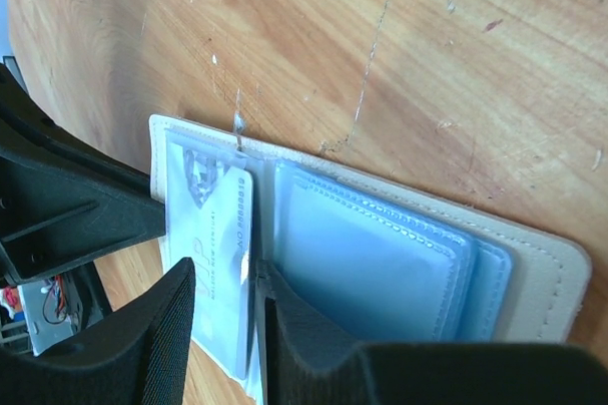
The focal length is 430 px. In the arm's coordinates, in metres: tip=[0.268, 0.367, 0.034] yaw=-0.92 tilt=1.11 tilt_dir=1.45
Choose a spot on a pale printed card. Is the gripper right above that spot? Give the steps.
Pale printed card: at (218, 236)
Spot straight below the gripper: (244, 265)
Gap right in the image ~ -0.015 m
Gap up in the image ~ 0.009 m
Image right, in the arm's axes = (cos(yaw), sin(yaw)) = (cos(-0.92), sin(-0.92)) = (0.606, -0.796)
Image up, in the arm's axes = (-sin(yaw), cos(yaw)) = (0.796, 0.606)
Move = gap right * image right + gap up * image up = -0.015 * (0.606, -0.796) + 0.009 * (0.796, 0.606) = (-0.002, 0.017) m
Goal = tip + move = (0.268, 0.367) + (-0.002, 0.017) = (0.266, 0.384) m
Length of the move = sqrt((-0.002)**2 + 0.017**2) = 0.017 m
Lined up (within 0.02 m)? 0.017 < 0.02, so yes
